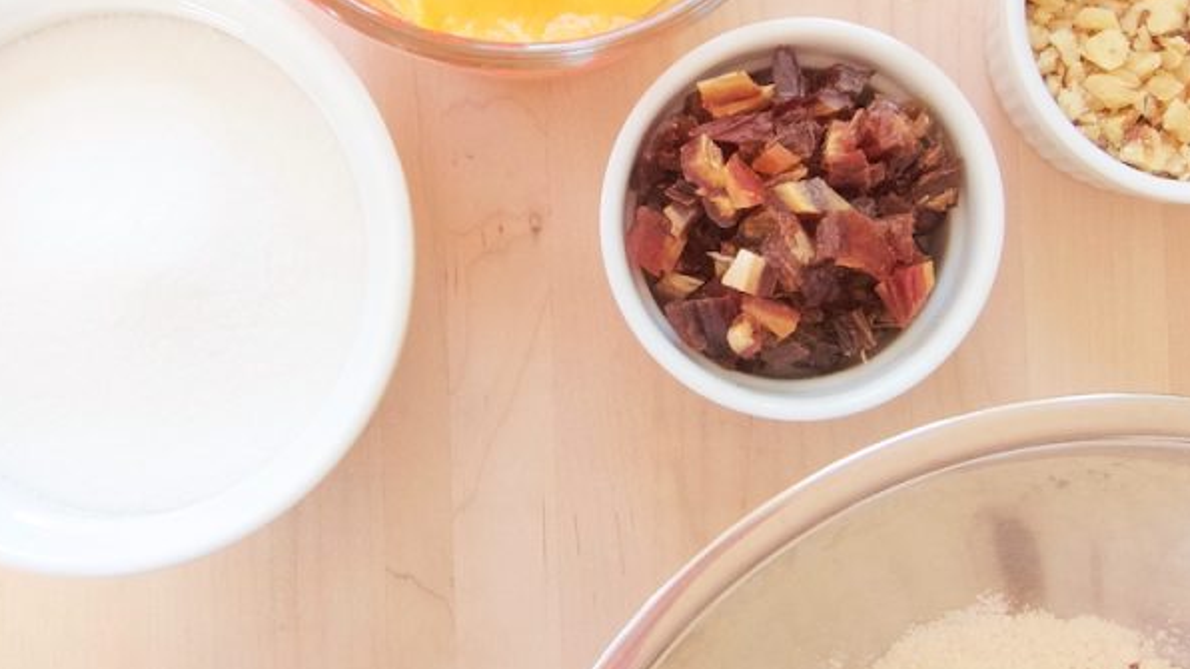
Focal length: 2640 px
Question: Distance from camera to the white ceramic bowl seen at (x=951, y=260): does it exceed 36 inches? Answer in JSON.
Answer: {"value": false}

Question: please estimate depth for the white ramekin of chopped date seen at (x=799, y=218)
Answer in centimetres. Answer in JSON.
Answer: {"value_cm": 52.6}

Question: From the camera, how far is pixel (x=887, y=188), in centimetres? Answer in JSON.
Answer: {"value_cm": 53.4}

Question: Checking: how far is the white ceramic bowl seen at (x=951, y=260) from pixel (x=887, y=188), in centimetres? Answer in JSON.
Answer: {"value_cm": 2.0}

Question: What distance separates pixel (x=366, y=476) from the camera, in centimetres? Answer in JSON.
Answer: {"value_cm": 55.9}

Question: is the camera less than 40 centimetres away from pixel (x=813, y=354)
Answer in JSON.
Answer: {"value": false}

